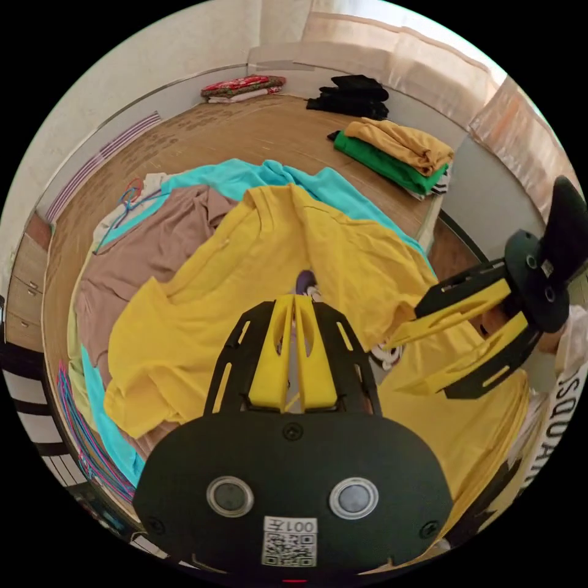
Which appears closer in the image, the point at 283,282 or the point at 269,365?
the point at 269,365

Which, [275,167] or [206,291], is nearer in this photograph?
[206,291]

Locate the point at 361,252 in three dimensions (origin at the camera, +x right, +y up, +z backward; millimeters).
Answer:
(95, 70, -244)

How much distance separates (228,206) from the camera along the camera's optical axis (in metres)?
0.239

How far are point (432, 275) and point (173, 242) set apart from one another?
1.573ft

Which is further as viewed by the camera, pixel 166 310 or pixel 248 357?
pixel 166 310

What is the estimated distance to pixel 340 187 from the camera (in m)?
0.314

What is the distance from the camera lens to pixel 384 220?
1.070ft

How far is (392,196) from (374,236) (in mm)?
264

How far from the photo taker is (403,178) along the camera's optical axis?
0.365 m

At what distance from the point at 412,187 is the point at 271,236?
0.445 meters

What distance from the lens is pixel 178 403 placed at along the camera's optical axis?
15.7 cm

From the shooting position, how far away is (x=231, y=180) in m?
0.289

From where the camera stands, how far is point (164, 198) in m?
0.290

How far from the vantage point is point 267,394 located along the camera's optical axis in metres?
0.062

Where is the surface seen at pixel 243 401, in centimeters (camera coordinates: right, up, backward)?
(-2.2, -4.2, -6.0)

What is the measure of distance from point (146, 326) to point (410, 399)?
38.7cm

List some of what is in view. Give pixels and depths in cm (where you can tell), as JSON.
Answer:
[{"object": "brown garment", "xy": [153, 245], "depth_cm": 26.3}, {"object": "yellow short sleeve", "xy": [342, 257], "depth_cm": 23.6}, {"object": "turquoise garment", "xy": [244, 174], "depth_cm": 29.6}, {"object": "bed", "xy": [244, 131]}]
